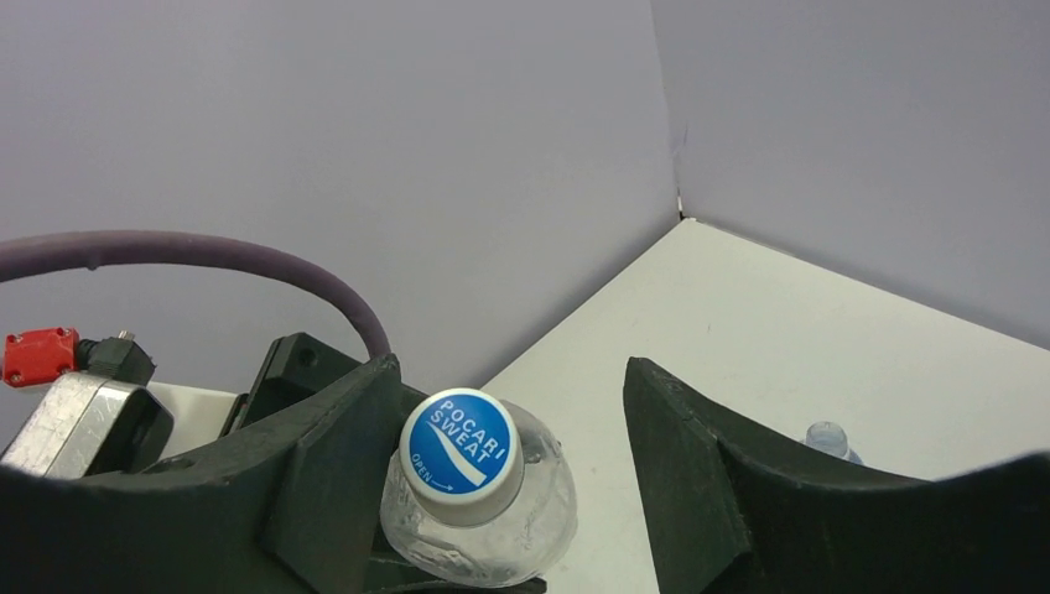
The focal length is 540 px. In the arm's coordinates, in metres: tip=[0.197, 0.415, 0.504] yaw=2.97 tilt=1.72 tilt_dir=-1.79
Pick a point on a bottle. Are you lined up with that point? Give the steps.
Bottle: pixel (479, 491)
Going straight down, the gripper lands at: (571, 492)
Gap right in the picture: about -0.009 m
Gap up in the picture: about -0.036 m
Picture right, in the arm's axes = (cos(yaw), sin(yaw)) = (cos(2.97), sin(2.97)) = (-0.985, 0.171)
Picture up, in the arm's axes = (-sin(yaw), cos(yaw)) = (-0.171, -0.985)
Move = gap right * picture right + gap up * picture up = -0.009 * (-0.985, 0.171) + (-0.036) * (-0.171, -0.985) = (0.015, 0.034) m
New position = tip + move = (0.197, 0.415) + (0.015, 0.034) = (0.212, 0.449) m
Distance to move = sqrt(0.015^2 + 0.034^2) = 0.037 m
Lined up (within 0.02 m)? 0.037 >= 0.02, so no
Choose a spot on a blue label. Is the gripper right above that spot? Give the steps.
Blue label: pixel (461, 432)
Going straight down, the gripper lands at: (571, 492)
Gap right in the picture: about -0.011 m
Gap up in the picture: about -0.023 m, after correcting for the viewing angle (in raw pixels, the point is above the landing spot)
Picture right, in the arm's axes = (cos(yaw), sin(yaw)) = (cos(2.97), sin(2.97)) = (-0.985, 0.171)
Picture up, in the arm's axes = (-sin(yaw), cos(yaw)) = (-0.171, -0.985)
Move = gap right * picture right + gap up * picture up = -0.011 * (-0.985, 0.171) + (-0.023) * (-0.171, -0.985) = (0.015, 0.021) m
New position = tip + move = (0.197, 0.415) + (0.015, 0.021) = (0.212, 0.436) m
Distance to move = sqrt(0.015^2 + 0.021^2) = 0.026 m
Lined up (within 0.02 m)? 0.026 >= 0.02, so no
